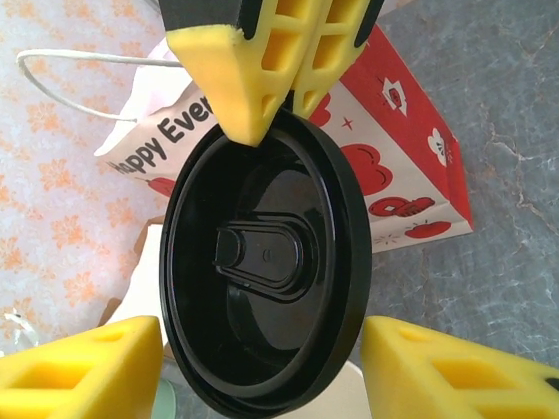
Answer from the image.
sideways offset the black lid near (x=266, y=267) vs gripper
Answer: right: 0.002 m
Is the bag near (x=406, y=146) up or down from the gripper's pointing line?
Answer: down
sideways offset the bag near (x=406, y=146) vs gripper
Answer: right: 0.105 m
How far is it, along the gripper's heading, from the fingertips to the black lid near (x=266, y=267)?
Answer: about 0.035 m
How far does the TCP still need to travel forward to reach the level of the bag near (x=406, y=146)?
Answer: about 0.200 m
